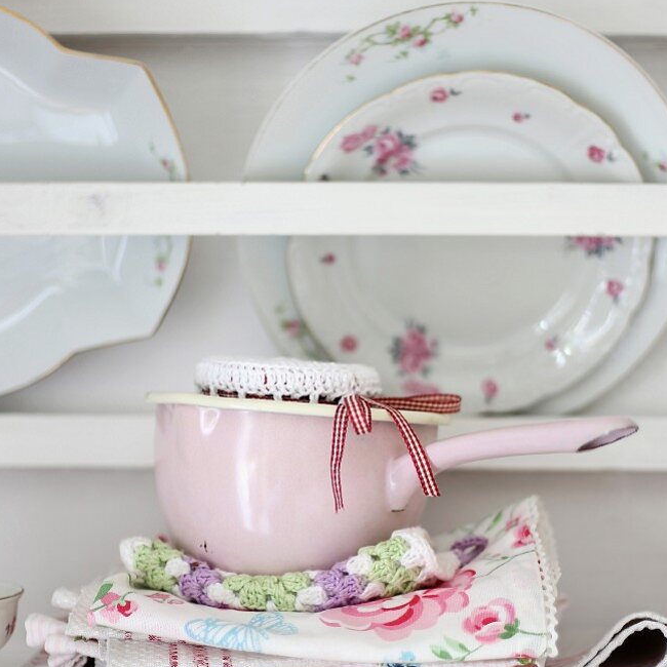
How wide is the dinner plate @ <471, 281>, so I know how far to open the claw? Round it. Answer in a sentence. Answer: The dinner plate @ <471, 281> has a width of 22 cm.
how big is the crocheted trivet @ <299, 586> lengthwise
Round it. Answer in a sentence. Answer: Tip to tip, the crocheted trivet @ <299, 586> measures about 17 cm.
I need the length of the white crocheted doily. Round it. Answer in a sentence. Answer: Based on the photo, the length of the white crocheted doily is estimated at 10 cm.
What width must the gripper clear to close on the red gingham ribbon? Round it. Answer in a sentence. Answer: For the red gingham ribbon, the width is 7 cm.
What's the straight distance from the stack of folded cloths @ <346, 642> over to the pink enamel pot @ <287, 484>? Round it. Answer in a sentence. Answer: The real-world distance between the stack of folded cloths @ <346, 642> and the pink enamel pot @ <287, 484> is approximately 10 cm.
